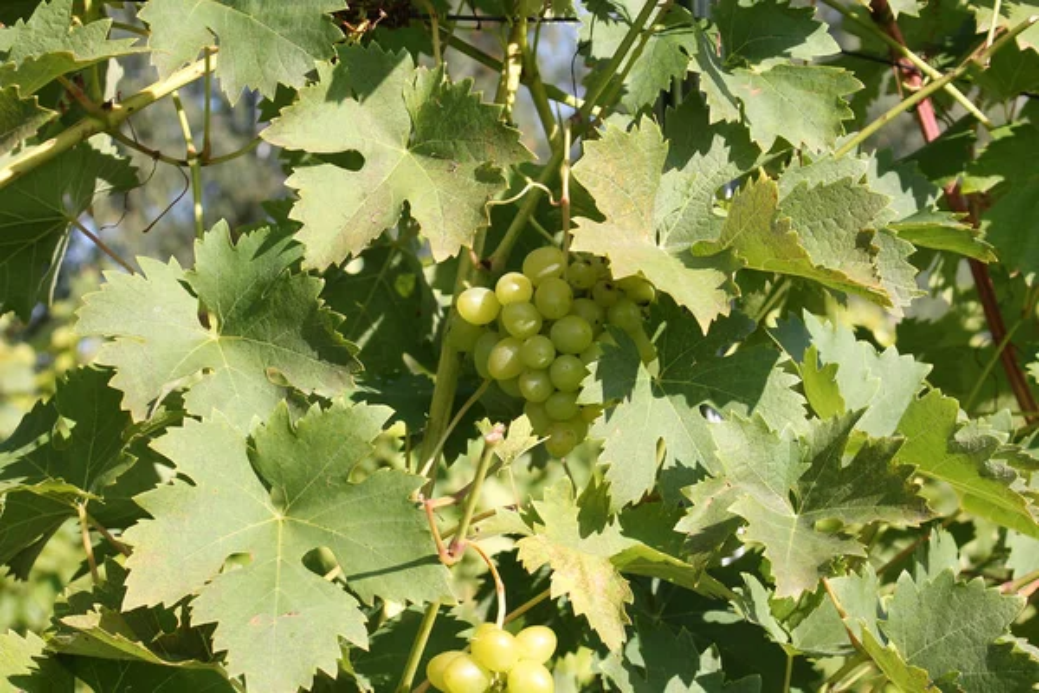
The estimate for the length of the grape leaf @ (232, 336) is 13 cm.
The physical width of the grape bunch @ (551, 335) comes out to 9 cm.
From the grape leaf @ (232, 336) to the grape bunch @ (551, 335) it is 15 cm.
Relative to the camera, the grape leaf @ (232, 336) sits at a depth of 88 cm.
